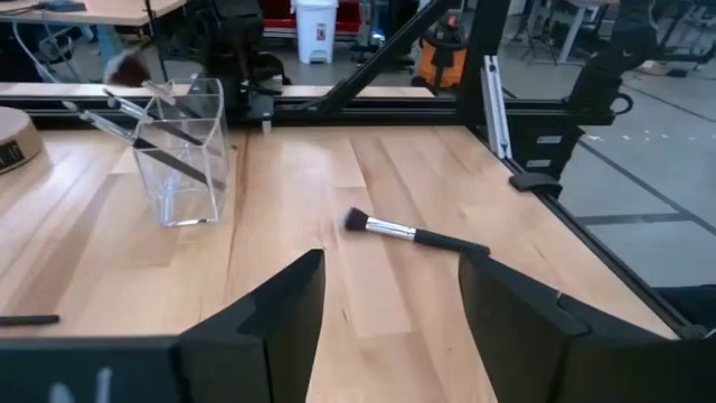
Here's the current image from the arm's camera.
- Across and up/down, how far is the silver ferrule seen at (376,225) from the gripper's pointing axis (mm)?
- right 4 millimetres, then down 80 millimetres
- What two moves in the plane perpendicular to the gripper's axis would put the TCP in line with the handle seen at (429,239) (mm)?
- right 51 millimetres, then down 88 millimetres
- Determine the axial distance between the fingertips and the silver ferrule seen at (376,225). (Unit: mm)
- 218 millimetres
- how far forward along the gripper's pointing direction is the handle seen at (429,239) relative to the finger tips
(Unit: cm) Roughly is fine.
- 21 centimetres
